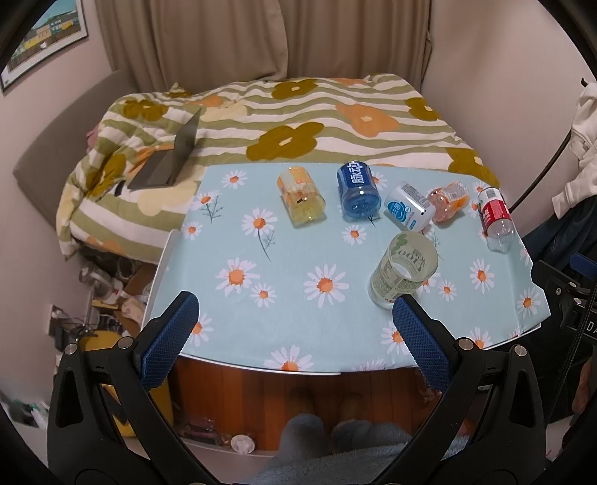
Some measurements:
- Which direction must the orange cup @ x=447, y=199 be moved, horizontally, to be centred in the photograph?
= left
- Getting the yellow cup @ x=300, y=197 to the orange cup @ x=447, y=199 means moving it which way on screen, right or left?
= right
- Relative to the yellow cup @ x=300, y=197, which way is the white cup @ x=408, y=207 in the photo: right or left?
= right
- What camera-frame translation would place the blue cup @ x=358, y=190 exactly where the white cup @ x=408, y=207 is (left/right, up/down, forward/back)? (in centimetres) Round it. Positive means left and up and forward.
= (-8, -3, -1)
